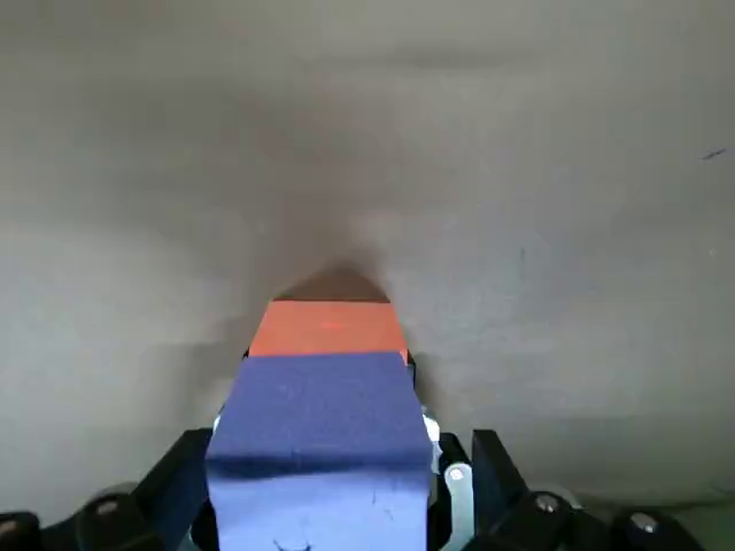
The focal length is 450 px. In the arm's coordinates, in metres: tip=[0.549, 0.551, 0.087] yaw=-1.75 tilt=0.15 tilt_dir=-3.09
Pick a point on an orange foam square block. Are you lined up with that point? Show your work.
Orange foam square block: pixel (326, 326)
Where the gripper would land: (344, 433)
Offset right in the image: about -0.008 m
Offset up in the image: about 0.024 m
Image right, in the arm's axes = (cos(yaw), sin(yaw)) = (cos(-1.75), sin(-1.75)) = (-0.178, -0.984)
Image up, in the arm's axes = (-sin(yaw), cos(yaw)) = (0.984, -0.178)
Move = offset right * image right + offset up * image up = -0.008 * (-0.178, -0.984) + 0.024 * (0.984, -0.178) = (0.025, 0.004) m
New position = tip + move = (0.549, 0.551) + (0.025, 0.004) = (0.574, 0.555) m
Distance to move = sqrt(0.025^2 + 0.004^2) = 0.025 m
Lined up (within 0.02 m)? 0.025 >= 0.02, so no
